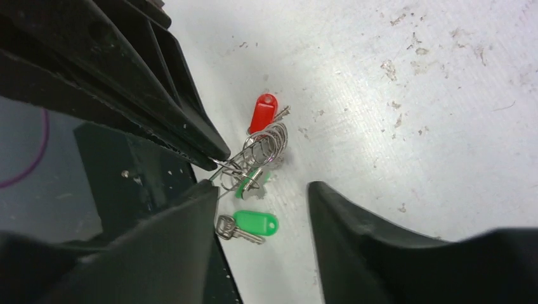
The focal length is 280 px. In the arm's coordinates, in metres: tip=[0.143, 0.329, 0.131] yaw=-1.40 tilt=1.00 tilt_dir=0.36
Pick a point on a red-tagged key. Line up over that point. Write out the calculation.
Red-tagged key: pixel (266, 107)
Spot straight below the gripper: (300, 182)
Gap right in the picture ≈ -0.029 m
Gap up in the picture ≈ 0.073 m
Picture right, in the arm's axes = (cos(yaw), sin(yaw)) = (cos(-1.40), sin(-1.40)) = (0.170, -0.985)
Picture up, in the arm's axes = (-sin(yaw), cos(yaw)) = (0.985, 0.170)
Move = gap right · picture right + gap up · picture up = -0.029 · (0.170, -0.985) + 0.073 · (0.985, 0.170) = (0.067, 0.041) m
Target = tip + move = (0.143, 0.329) + (0.067, 0.041) = (0.210, 0.370) m
Distance to move = √(0.067² + 0.041²) = 0.079 m
Lined up to begin with (within 0.02 m)? 0.079 ≥ 0.02, so no
